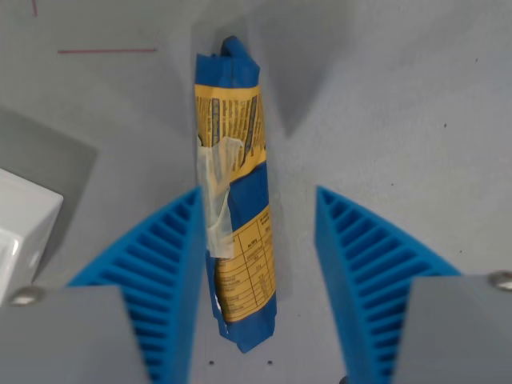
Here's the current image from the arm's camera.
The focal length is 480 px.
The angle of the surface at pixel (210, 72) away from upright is 41°.
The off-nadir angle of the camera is 24°.
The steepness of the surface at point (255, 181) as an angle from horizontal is 53°.
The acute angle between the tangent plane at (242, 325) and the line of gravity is 66°.
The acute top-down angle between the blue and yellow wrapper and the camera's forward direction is 5°.
